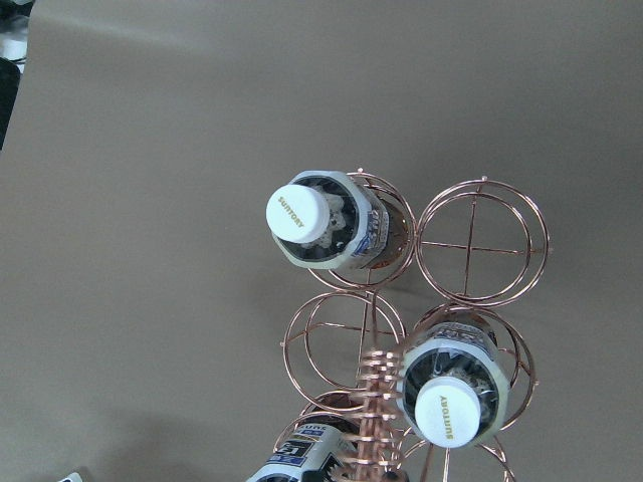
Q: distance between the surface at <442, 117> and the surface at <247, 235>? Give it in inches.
9.4 in
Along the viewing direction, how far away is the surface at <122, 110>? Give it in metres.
0.504 m
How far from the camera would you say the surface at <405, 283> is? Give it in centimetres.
48.8 cm
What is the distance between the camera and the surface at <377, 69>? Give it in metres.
0.491 m
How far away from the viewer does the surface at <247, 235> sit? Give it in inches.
19.6 in
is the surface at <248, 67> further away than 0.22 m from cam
yes
